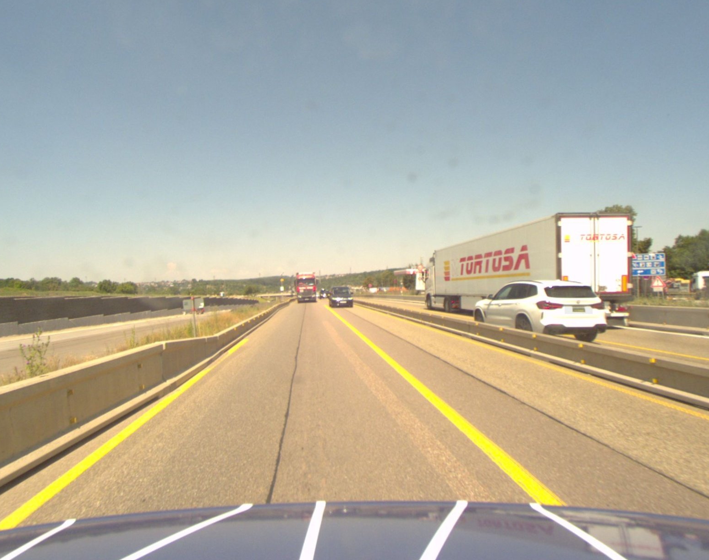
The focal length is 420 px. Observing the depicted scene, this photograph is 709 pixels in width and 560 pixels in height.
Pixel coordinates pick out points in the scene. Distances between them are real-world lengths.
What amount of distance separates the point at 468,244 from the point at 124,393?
19834 mm

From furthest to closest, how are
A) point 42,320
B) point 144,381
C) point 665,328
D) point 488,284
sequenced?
point 42,320 > point 488,284 > point 665,328 > point 144,381

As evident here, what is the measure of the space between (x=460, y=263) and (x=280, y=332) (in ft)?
38.9

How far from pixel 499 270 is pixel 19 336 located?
1905 inches

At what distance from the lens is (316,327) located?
18005mm

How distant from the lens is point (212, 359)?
9363 millimetres

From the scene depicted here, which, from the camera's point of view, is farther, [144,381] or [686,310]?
[686,310]

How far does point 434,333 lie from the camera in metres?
15.6

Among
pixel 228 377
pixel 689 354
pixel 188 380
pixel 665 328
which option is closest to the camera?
pixel 188 380

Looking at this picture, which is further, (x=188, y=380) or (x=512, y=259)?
(x=512, y=259)

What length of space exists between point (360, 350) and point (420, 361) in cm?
211

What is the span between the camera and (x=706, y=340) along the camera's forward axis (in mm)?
13090

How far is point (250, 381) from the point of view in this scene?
7519 millimetres

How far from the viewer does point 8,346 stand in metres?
31.4

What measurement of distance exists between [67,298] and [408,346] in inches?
2414

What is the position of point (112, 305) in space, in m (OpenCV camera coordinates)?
(-42.29, 4.47, 68.80)

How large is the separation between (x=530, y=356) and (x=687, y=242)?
285 feet

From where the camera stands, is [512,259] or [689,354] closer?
[689,354]

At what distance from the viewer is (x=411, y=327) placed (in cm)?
1765

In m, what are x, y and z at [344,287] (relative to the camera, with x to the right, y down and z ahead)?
(-1.16, 0.73, 37.82)

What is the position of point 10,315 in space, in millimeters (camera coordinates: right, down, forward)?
(-39999, 4144, 44938)

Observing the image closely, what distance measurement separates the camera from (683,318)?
1392 cm

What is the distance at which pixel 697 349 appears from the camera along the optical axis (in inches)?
469
